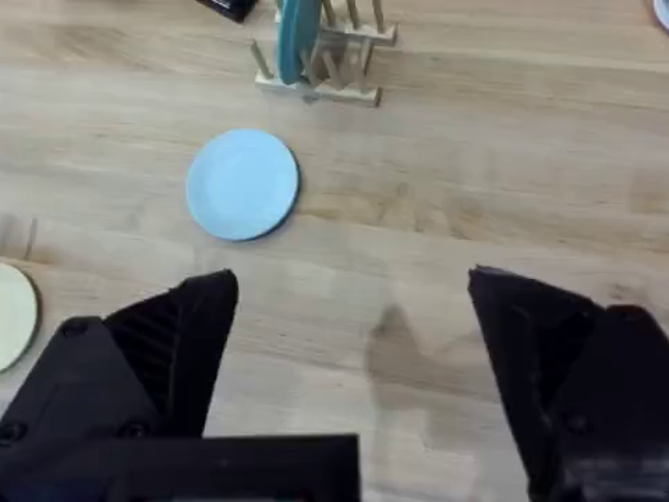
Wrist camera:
> What's the distance between the blue plate at (x=243, y=183) and the surface at (x=337, y=271), in centimeters?
13.1 centimetres
> The blue plate at (x=243, y=183) — depth, in centimeters?
50.8 centimetres
> From the camera, how far is the surface at (x=357, y=393), in centimeters?
45.1 centimetres
> From the camera, how far is the surface at (x=141, y=49), in centimeters?
56.9 centimetres
> How much distance separates the camera from the surface at (x=337, y=271), in centimeters?
47.7 centimetres
